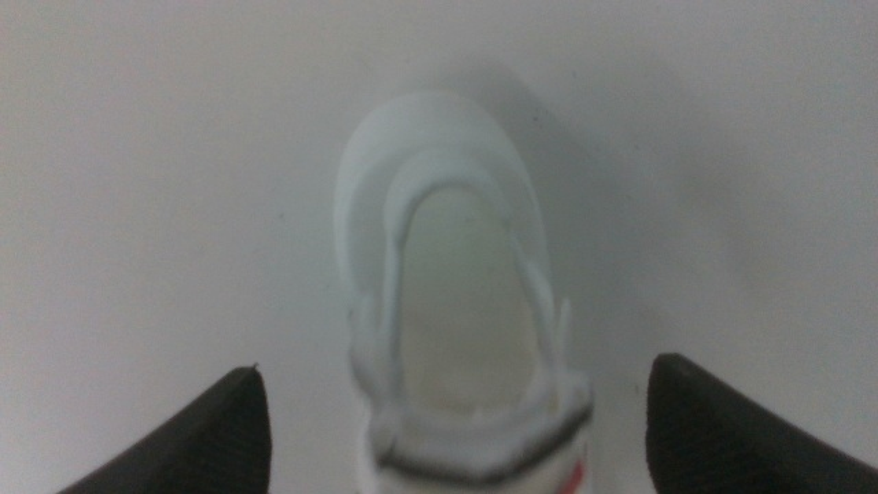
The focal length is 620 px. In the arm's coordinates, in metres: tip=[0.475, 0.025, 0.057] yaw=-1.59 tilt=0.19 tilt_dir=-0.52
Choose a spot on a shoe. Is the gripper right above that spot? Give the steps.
Shoe: at (453, 302)
Going straight down, the gripper lands at: (441, 316)
Error right in the picture ≈ 0.004 m
Error up in the picture ≈ 0.004 m
Picture right, in the arm's axes = (cos(yaw), sin(yaw)) = (cos(-1.59), sin(-1.59)) = (-0.019, -1.000)
Picture up, in the arm's axes = (-sin(yaw), cos(yaw)) = (1.000, -0.019)
Move = error right · picture right + error up · picture up = 0.004 · (-0.019, -1.000) + 0.004 · (1.000, -0.019) = (0.004, -0.004) m
Goal = tip + move = (0.475, 0.025) + (0.004, -0.004) = (0.479, 0.021) m
Distance to move = √(0.004² + (-0.004)²) = 0.006 m
Lined up (within 0.02 m)? 0.006 < 0.02, so yes
